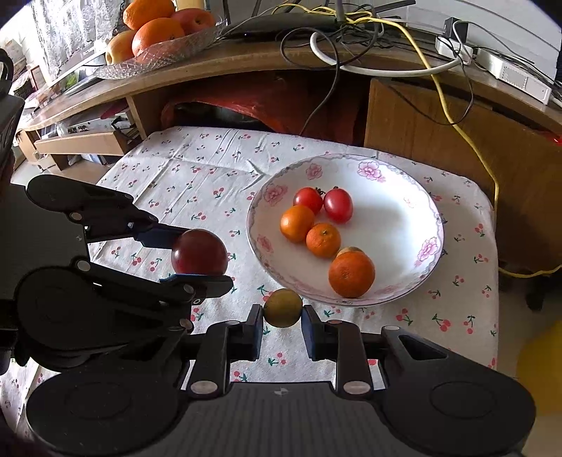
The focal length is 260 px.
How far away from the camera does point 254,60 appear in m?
0.258

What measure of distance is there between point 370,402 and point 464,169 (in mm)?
341

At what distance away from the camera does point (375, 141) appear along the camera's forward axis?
30.9 centimetres

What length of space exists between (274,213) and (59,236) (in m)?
0.198

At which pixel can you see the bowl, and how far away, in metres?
[406, 178], 0.248 metres

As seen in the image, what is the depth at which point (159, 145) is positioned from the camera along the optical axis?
15.69 inches

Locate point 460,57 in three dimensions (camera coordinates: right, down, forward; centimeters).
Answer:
(20.7, -22.0, 18.6)

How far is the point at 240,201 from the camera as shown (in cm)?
30.0

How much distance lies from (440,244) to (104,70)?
18.95 inches

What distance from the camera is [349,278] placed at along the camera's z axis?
178 mm

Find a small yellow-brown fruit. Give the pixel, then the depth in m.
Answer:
[283,308], 0.139 m

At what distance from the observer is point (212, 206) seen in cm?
30.0

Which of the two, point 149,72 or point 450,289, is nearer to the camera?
point 450,289

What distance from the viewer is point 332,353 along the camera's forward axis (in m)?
0.095

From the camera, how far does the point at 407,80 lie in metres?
0.230

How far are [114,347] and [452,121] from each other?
0.338 metres

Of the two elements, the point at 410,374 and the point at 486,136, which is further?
the point at 486,136

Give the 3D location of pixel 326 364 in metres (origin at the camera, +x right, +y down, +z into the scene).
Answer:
(0.034, 0.089, 0.185)

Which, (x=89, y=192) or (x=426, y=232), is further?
(x=426, y=232)
